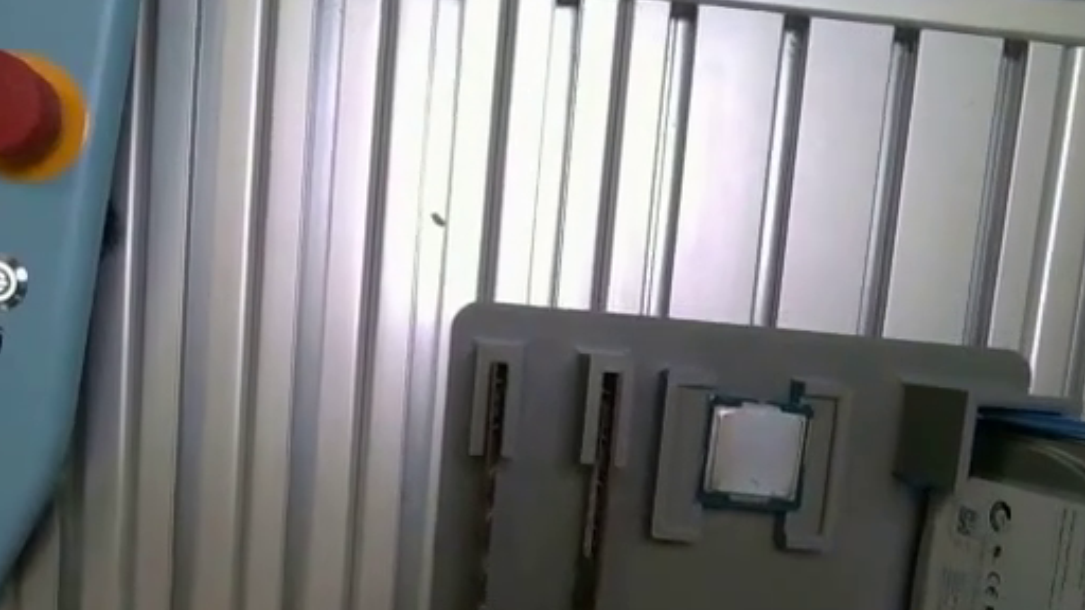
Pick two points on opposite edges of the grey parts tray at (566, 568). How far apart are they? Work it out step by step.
Real size ≈ 17.0 cm
Edge pixels: (436, 541), (907, 580)
Size in pixels = √((907 - 436)² + (580 - 541)²) = 473 px
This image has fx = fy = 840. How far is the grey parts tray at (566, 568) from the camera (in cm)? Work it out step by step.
Depth = focal length · real size / size in pixels = 840 · 17.0 / 473 = 30.2 cm
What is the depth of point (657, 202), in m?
0.29
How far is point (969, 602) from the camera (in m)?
0.27
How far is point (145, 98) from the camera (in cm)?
28.0
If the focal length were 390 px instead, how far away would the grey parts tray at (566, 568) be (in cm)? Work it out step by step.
Depth = focal length · real size / size in pixels = 390 · 17.0 / 473 = 14.0 cm
